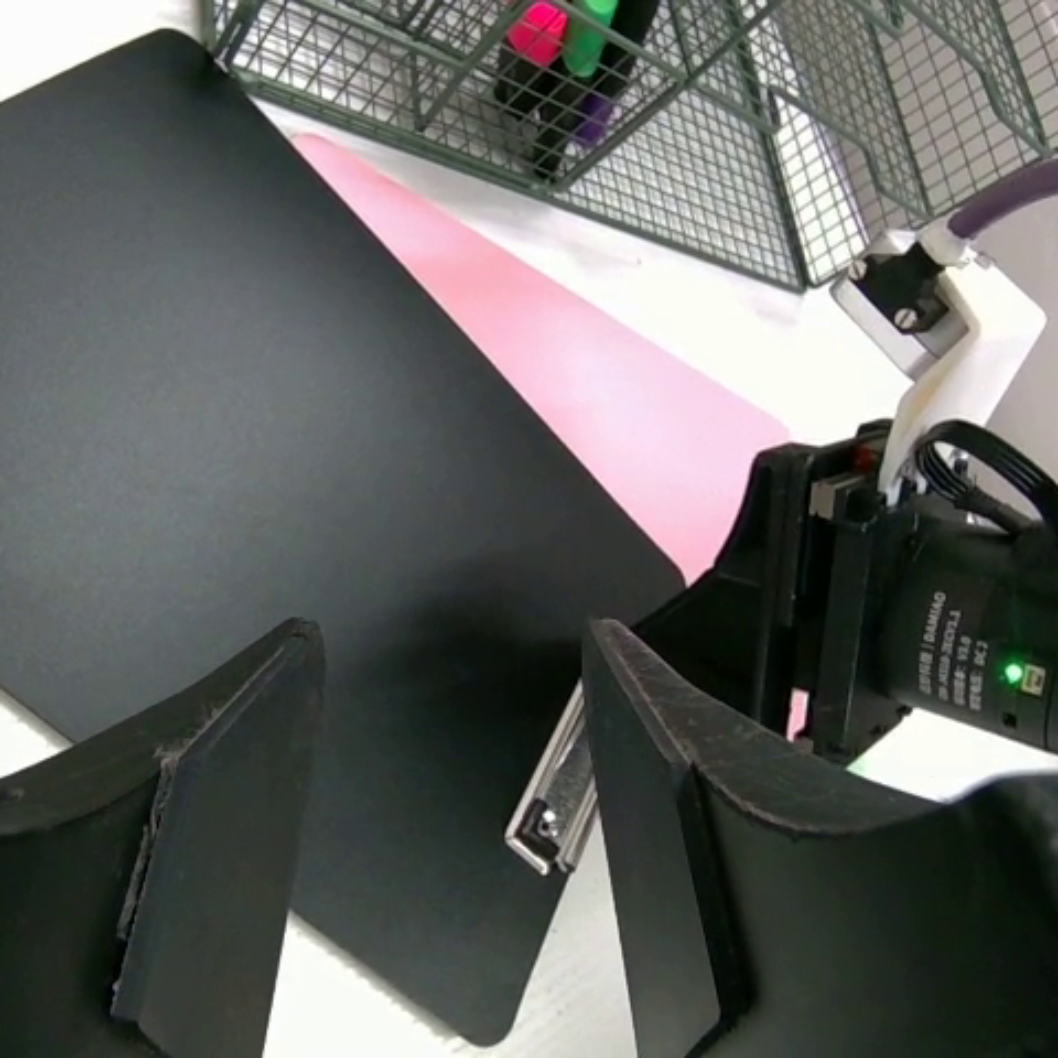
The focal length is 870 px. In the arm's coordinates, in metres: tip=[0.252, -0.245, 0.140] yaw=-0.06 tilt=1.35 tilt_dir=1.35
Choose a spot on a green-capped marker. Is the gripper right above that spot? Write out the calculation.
Green-capped marker: pixel (583, 45)
Where the gripper would land: (198, 748)
Error right in the image ≈ 0.087 m
Error up in the image ≈ 0.267 m
Image right, in the arm's axes = (cos(yaw), sin(yaw)) = (cos(-0.06), sin(-0.06)) = (0.998, -0.060)
Image up, in the arm's axes = (-sin(yaw), cos(yaw)) = (0.060, 0.998)
Move = error right × image right + error up × image up = 0.087 × (0.998, -0.060) + 0.267 × (0.060, 0.998) = (0.103, 0.261) m
Goal = tip + move = (0.252, -0.245) + (0.103, 0.261) = (0.355, 0.016) m
Distance to move = √(0.103² + 0.261²) = 0.281 m
Lined up (within 0.02 m)? 0.281 ≥ 0.02, so no
